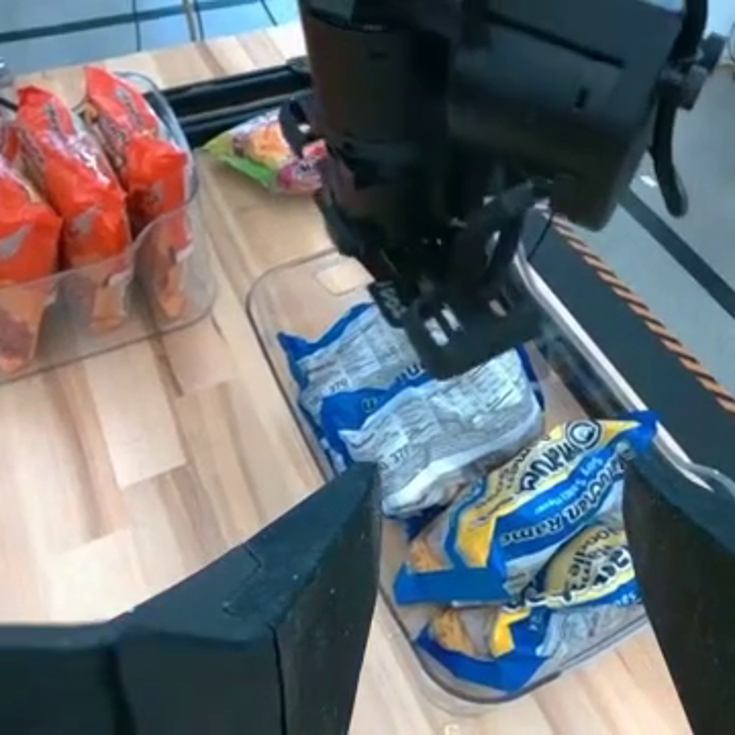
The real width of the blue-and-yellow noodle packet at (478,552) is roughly 5.0 cm.
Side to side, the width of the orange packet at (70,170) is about 4.1 cm.
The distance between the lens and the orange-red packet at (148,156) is 42.4 cm.
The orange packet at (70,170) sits 41.2 cm from the camera.
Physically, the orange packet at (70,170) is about 17.0 cm in length.
